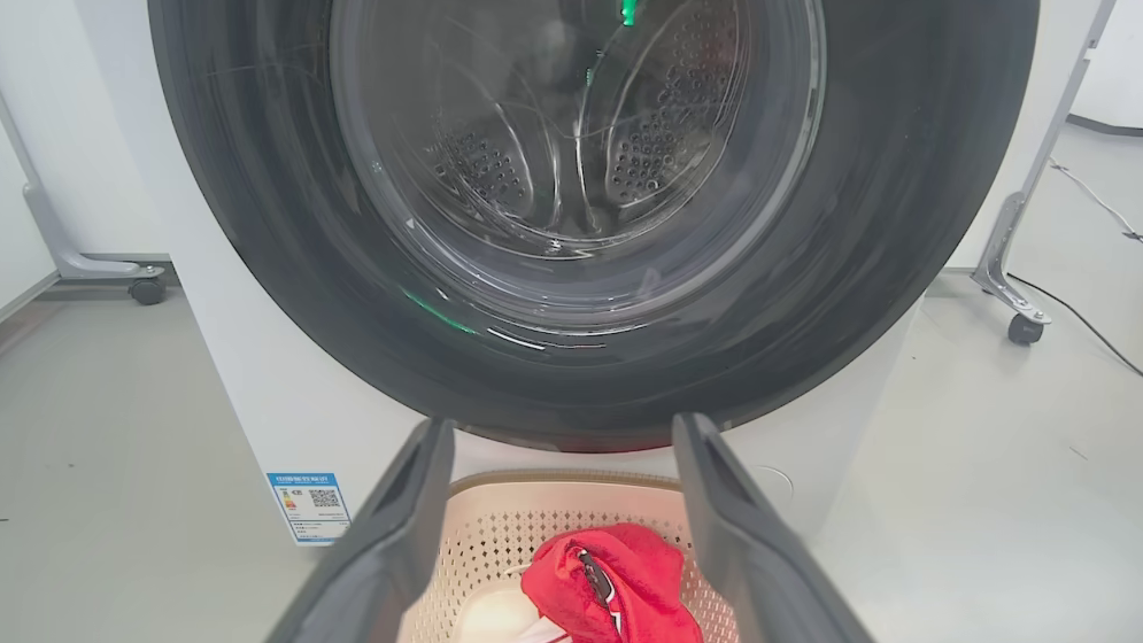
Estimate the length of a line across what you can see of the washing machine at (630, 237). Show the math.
True size ≈ 51.6 cm
Edge pixels: (168, 237), (960, 237)
Size in pixels = 960 - 168 = 792 px
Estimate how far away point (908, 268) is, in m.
0.327
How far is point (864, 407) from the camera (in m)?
0.493
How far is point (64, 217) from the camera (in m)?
0.971
